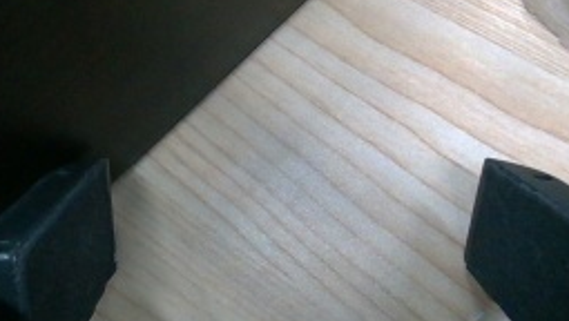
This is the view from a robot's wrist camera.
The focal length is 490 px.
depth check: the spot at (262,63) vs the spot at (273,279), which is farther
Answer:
the spot at (262,63)
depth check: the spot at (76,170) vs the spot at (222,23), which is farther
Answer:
the spot at (222,23)
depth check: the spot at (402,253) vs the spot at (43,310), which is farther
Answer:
the spot at (402,253)
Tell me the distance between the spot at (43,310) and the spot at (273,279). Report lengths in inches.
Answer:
around 2.0 inches
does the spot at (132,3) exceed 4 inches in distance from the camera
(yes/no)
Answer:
no
